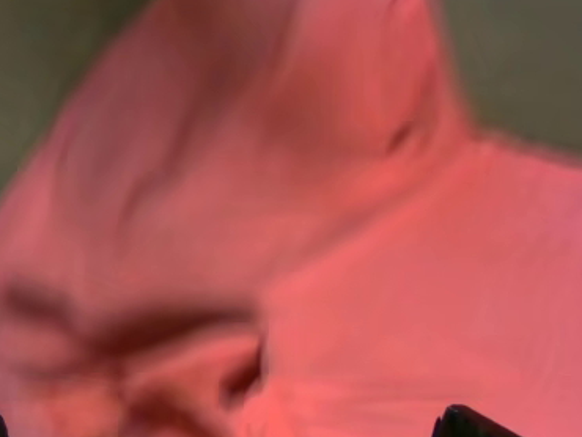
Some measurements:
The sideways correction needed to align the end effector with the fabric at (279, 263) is three centimetres right.
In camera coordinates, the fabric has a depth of twenty-nine centimetres.
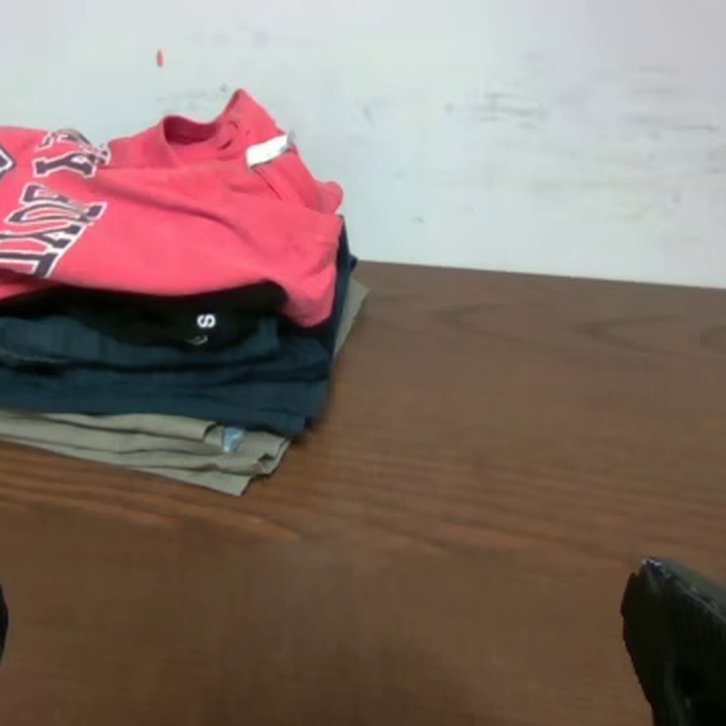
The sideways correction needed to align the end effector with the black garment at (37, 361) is fifteen centimetres left.
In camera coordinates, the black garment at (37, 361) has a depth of thirty-five centimetres.
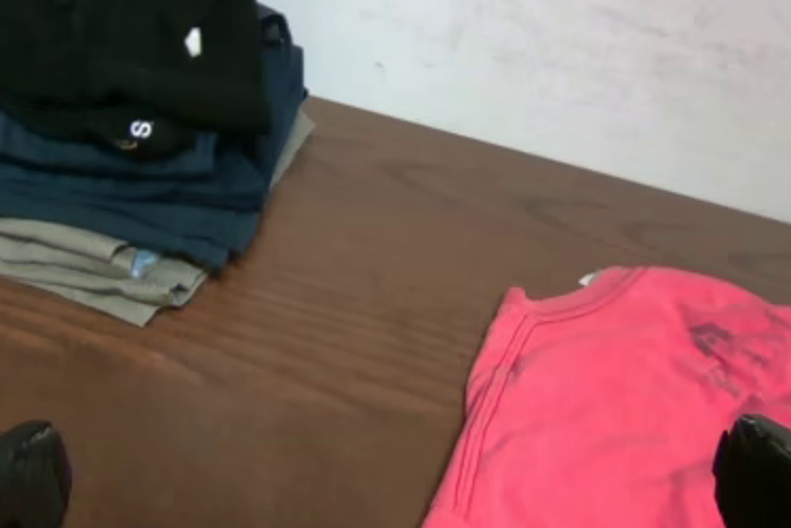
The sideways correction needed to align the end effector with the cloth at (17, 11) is twenty centimetres left.
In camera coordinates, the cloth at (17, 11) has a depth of thirty-six centimetres.
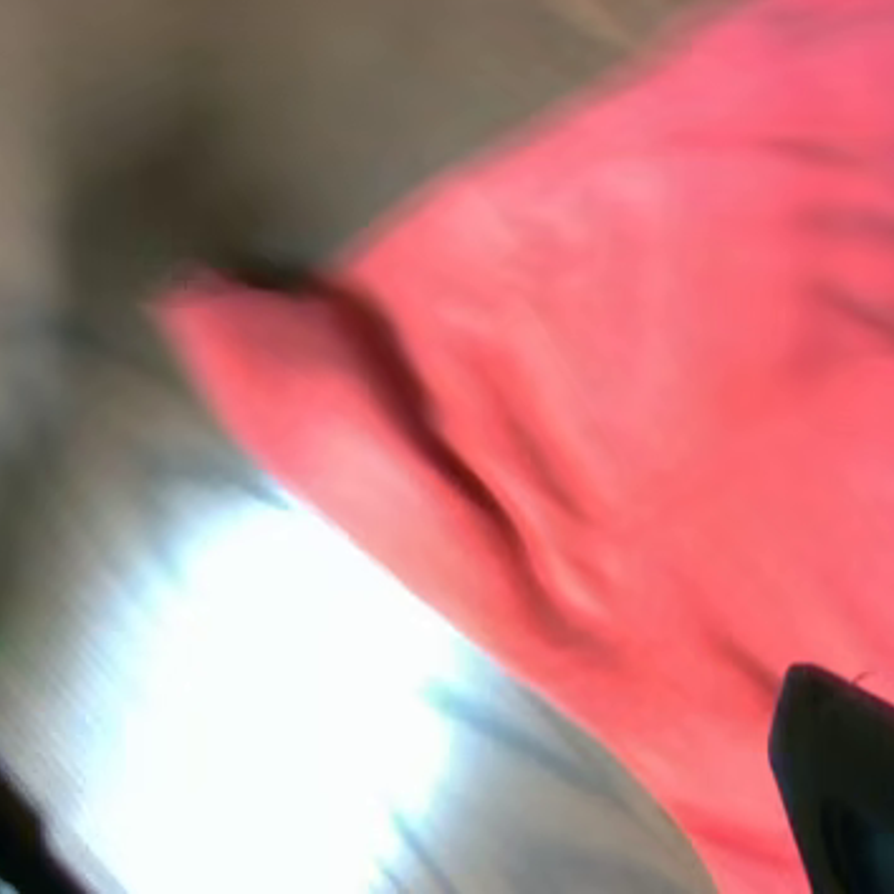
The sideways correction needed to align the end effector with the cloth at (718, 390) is eleven centimetres right.
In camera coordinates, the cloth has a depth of twenty-six centimetres.
